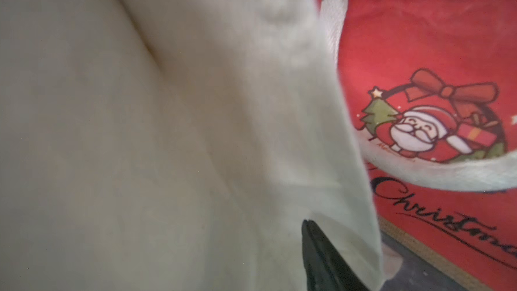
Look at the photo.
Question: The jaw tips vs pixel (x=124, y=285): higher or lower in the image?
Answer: Higher.

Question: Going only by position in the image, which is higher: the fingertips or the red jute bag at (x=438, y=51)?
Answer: The red jute bag at (x=438, y=51).

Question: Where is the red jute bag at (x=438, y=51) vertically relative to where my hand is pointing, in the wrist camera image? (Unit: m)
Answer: 0.069 up

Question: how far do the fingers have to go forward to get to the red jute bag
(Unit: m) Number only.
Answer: 0.070

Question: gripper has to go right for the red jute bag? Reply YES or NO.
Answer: YES.

